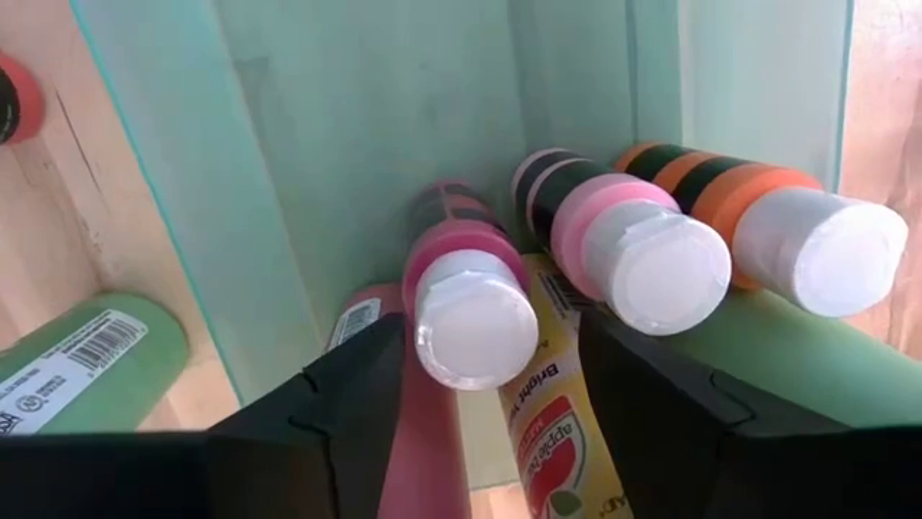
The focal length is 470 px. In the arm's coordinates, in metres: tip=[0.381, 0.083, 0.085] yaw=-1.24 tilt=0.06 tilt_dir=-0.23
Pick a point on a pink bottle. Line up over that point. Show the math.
Pink bottle: at (466, 281)
Going straight down, the gripper lands at: (504, 335)
Gap right in the image: about -0.009 m
Gap up in the image: about 0.015 m
Image right, in the arm's axes = (cos(yaw), sin(yaw)) = (cos(-1.24), sin(-1.24)) = (0.325, -0.946)
Image up, in the arm's axes = (-sin(yaw), cos(yaw)) = (0.946, 0.325)
Move = gap right * image right + gap up * image up = -0.009 * (0.325, -0.946) + 0.015 * (0.946, 0.325) = (0.011, 0.013) m
New position = tip + move = (0.381, 0.083) + (0.011, 0.013) = (0.392, 0.096) m
Length of the move = sqrt(0.011^2 + 0.013^2) = 0.017 m
Lined up to begin with (within 0.02 m)? 0.017 < 0.02, so yes
